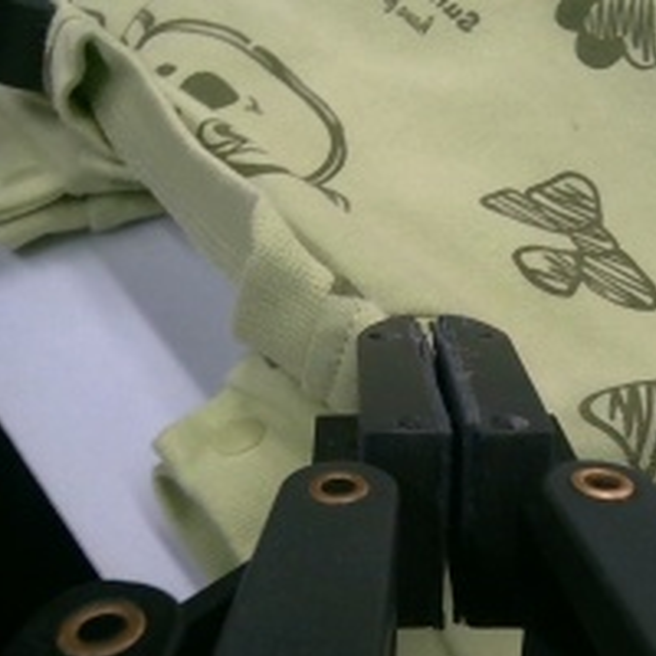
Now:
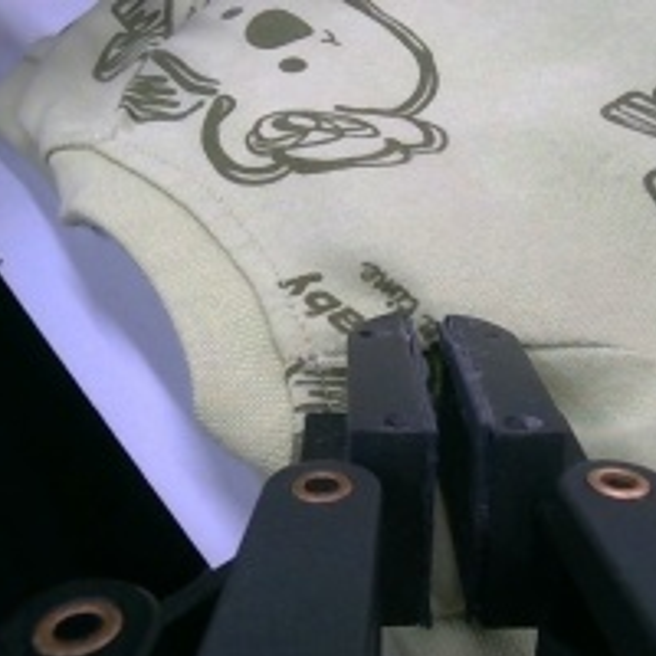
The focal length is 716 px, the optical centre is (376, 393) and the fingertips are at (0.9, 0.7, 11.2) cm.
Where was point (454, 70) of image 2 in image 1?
[361, 148]
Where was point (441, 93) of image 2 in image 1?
[347, 166]
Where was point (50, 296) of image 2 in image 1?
out of view
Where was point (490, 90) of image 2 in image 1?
[390, 170]
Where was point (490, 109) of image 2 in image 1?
[388, 187]
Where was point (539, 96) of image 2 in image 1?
[431, 182]
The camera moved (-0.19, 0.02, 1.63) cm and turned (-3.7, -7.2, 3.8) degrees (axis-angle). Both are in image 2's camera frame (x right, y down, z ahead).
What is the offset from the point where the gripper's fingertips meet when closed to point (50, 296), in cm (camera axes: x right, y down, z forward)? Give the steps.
Same point in image 1: out of view, so can't triangulate
Depth ≈ 15.7 cm
Right of the camera = (x − centre x) × depth ÷ focal length = (50 − 376) × 15.7 ÷ 716 = -7.1 cm
Down from the camera = (y − centre y) × depth ÷ focal length = (296 − 393) × 15.7 ÷ 716 = -2.1 cm
Offset = (right, down, depth) − fingertips = (-7.1, -2.1, 15.7) − (0.9, 0.7, 11.2) = (-8.0, -2.8, 4.5) cm
Is that point where the fingertips would close? no
